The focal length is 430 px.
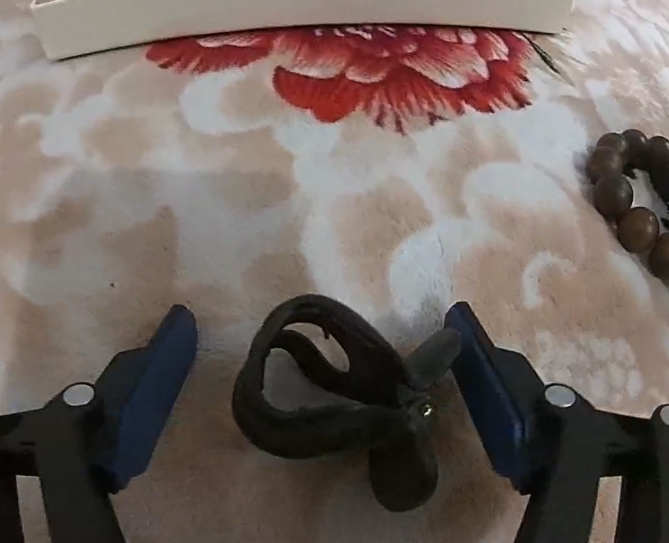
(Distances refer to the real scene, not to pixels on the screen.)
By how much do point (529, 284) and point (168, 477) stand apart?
128 mm

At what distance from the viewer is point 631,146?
17.3cm

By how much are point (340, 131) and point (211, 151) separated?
0.052 metres

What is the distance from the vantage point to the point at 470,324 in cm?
10.8

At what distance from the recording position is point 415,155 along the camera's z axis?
0.162 meters

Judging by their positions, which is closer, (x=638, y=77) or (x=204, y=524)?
(x=204, y=524)

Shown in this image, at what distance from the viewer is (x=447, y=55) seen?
20.3 centimetres

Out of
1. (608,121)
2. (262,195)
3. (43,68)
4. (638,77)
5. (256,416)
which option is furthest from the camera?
(638,77)

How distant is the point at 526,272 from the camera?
0.141 meters

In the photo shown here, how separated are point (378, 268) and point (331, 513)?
0.076 metres

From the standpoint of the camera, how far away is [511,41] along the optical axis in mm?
224

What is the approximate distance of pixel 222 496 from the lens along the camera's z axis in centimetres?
9.8

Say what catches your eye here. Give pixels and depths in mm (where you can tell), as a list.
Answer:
- white tray (305, 1): 182 mm
- black hair clip (350, 401)
- flowered plush blanket (248, 192): 146 mm
- bracelet (643, 205)

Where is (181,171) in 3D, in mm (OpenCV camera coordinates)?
(-57, -36, 148)

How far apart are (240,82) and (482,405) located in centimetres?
16.0

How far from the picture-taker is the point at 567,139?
182 mm

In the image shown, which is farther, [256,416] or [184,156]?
[184,156]

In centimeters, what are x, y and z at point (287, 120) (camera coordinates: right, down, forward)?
(-1.9, -6.1, 16.5)
